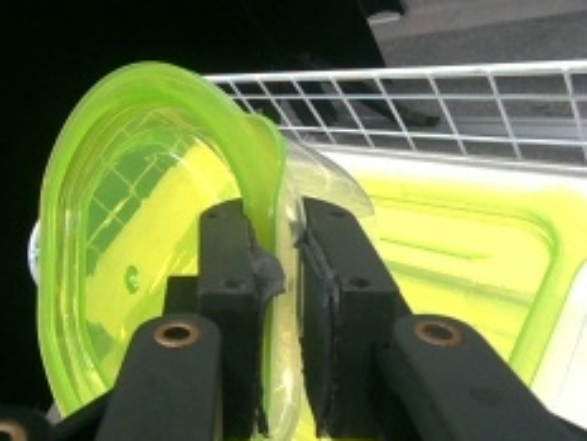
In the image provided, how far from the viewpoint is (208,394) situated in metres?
0.06

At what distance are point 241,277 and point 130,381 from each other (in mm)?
27

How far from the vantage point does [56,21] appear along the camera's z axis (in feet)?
3.60

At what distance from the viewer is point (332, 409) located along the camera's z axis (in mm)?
84

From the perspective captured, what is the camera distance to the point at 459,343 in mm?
73

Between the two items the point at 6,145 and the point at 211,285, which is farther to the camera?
the point at 6,145

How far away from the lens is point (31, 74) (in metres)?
1.08

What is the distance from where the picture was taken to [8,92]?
3.464 ft

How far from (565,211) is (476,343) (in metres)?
0.11

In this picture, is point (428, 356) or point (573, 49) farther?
point (573, 49)

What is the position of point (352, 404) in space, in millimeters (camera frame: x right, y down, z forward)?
(9, 27, 84)

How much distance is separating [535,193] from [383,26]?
193.0cm

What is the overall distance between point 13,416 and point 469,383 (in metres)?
0.05

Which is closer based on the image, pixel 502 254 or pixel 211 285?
pixel 211 285

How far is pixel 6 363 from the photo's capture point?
3.771 feet

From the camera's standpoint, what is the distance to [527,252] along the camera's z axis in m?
0.17

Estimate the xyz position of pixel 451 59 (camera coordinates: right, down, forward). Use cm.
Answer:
(45.7, -47.2, 167.2)

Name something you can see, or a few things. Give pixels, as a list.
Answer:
- lid (132,239)
